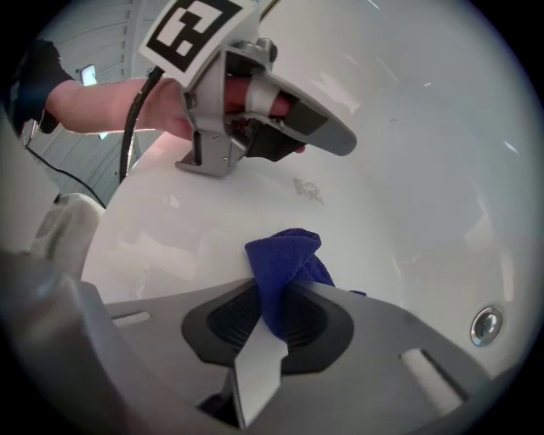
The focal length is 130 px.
Input: Tell me how far into the scene the spot at pixel 271,305 sits, measured from the camera. I need it in centimeters. Roughly is fine.
Output: 9
Input: Quick one: depth of the blue cloth at 285,267? I need it in centimeters. Roughly is fine.
Output: 10
Input: Depth comparison between the spot at pixel 218,155 and the spot at pixel 337,138: which is farther?
Output: spot at pixel 218,155
Input: how far apart the spot at pixel 337,138 and the blue cloth at 285,267
I need it in centimeters. Roughly is fine.
Output: 11
